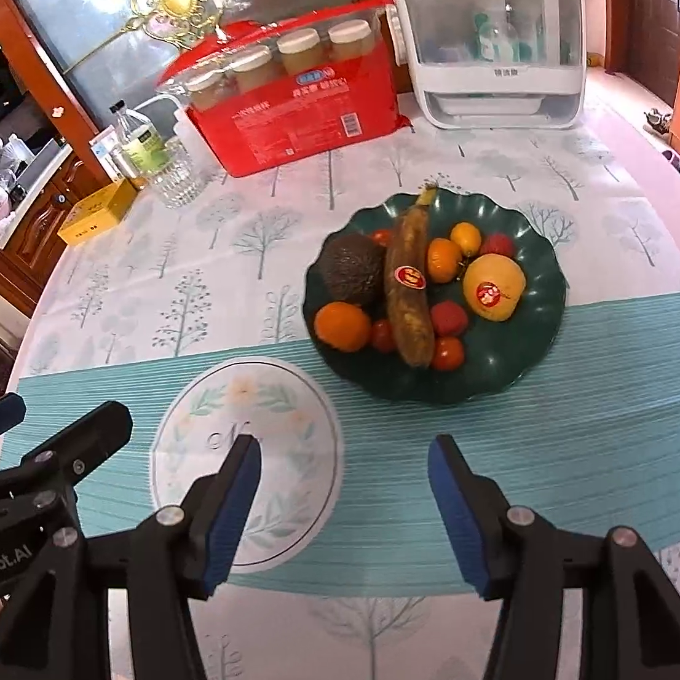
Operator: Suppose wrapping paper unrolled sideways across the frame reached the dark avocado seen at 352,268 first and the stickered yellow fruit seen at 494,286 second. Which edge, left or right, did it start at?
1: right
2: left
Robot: 2
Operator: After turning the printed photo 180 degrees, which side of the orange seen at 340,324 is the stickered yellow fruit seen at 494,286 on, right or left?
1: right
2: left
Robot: 2
